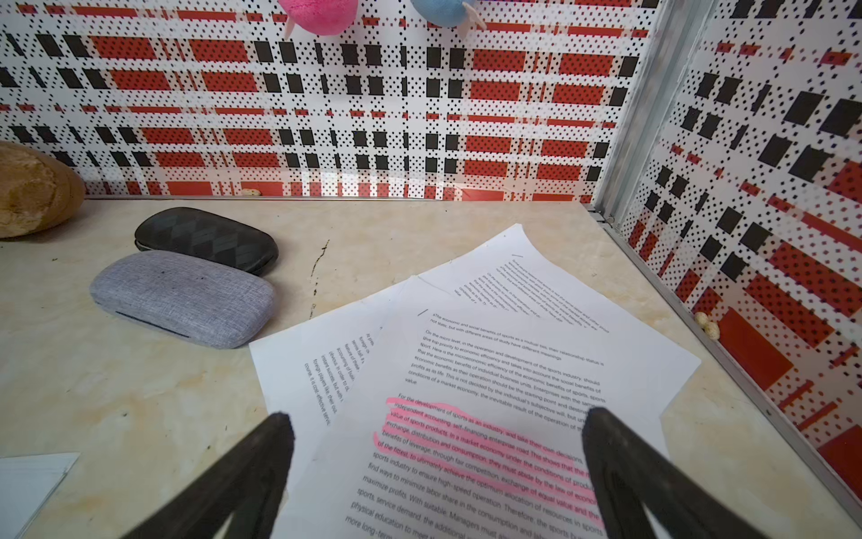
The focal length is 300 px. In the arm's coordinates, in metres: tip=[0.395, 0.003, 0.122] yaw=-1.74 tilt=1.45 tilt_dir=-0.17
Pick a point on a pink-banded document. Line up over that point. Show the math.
Pink-banded document: pixel (513, 368)
Going straight down, the gripper lands: below the picture
Offset right in the picture: about 0.065 m
Offset up in the picture: about 0.110 m
Picture right, in the arm's axes = (cos(yaw), sin(yaw)) = (cos(-1.74), sin(-1.74)) = (-0.168, -0.986)
Picture up, in the arm's axes = (-sin(yaw), cos(yaw)) = (0.986, -0.168)
Move = offset right * picture right + offset up * picture up = 0.065 * (-0.168, -0.986) + 0.110 * (0.986, -0.168) = (0.098, -0.083) m
New position = tip + move = (0.395, 0.003) + (0.098, -0.083) = (0.493, -0.080) m
Distance to move = sqrt(0.098^2 + (-0.083)^2) = 0.128 m
Already lined up (within 0.02 m)? 0.128 >= 0.02, so no
